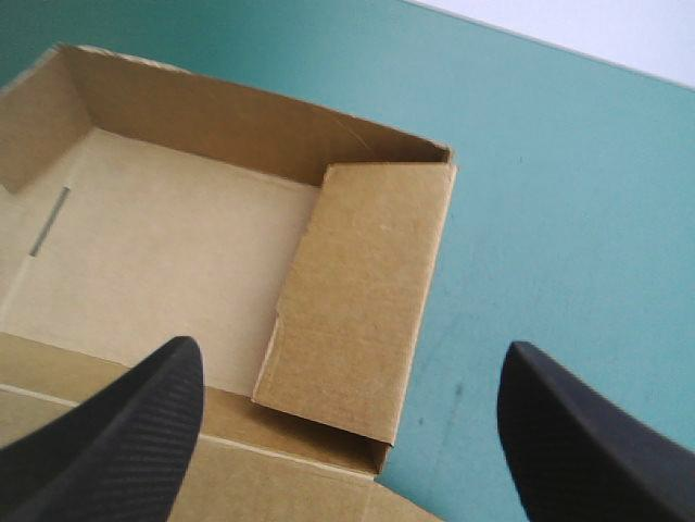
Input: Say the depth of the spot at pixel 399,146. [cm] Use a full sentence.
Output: The camera is separated from the spot at pixel 399,146 by 37.6cm.
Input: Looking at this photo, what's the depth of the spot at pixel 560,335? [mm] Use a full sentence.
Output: The distance between the lens and the spot at pixel 560,335 is 440mm.
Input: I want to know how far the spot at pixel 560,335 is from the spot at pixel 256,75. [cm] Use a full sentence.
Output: The Euclidean distance from the spot at pixel 560,335 to the spot at pixel 256,75 measures 35.4cm.
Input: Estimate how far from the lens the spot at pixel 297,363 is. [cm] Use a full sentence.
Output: The spot at pixel 297,363 lies at roughly 31.3cm from the camera.
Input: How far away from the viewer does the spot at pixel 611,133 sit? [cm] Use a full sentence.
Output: In camera coordinates, the spot at pixel 611,133 has a depth of 52.0cm.
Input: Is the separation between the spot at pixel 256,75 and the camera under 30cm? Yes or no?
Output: no
